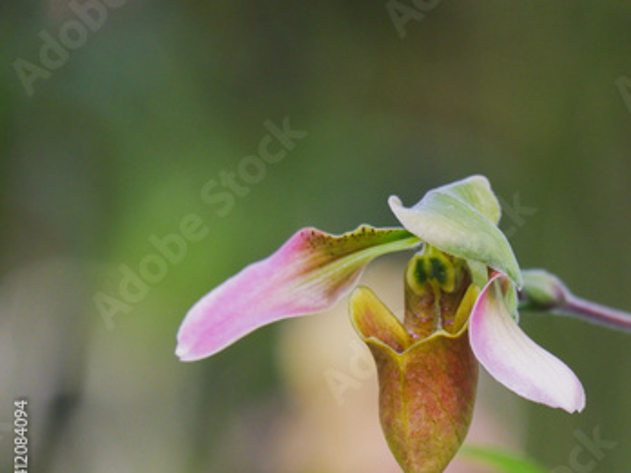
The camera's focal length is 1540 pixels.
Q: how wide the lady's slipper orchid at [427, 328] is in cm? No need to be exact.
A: Around 7 centimeters across.
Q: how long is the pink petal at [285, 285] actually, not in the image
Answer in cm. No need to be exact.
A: Around 5 centimeters long.
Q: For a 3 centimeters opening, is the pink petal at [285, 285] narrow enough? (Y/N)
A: Y.
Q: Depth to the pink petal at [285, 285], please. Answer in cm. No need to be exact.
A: Roughly 29 centimeters.
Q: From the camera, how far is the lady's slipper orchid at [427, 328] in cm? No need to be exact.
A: Close to 29 centimeters.
